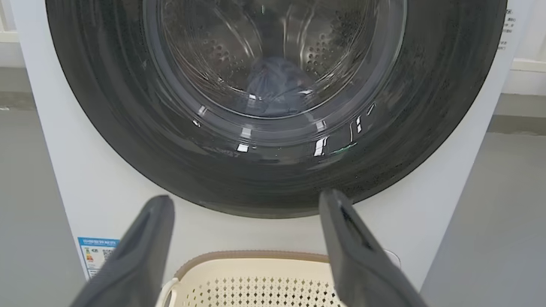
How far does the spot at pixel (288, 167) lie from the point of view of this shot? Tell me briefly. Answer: Looks like 18.6 inches.
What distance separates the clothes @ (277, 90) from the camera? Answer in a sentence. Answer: The camera is 18.9 inches from the clothes @ (277, 90).
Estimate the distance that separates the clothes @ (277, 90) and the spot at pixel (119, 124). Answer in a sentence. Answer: I get 8.0 inches.
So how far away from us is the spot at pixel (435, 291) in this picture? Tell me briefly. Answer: 27.1 inches from the camera.
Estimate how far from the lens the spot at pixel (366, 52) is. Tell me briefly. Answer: 17.4 inches from the camera.
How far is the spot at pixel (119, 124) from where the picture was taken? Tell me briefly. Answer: Roughly 16.9 inches.
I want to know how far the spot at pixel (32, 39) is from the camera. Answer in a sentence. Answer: It's 15.8 inches away.
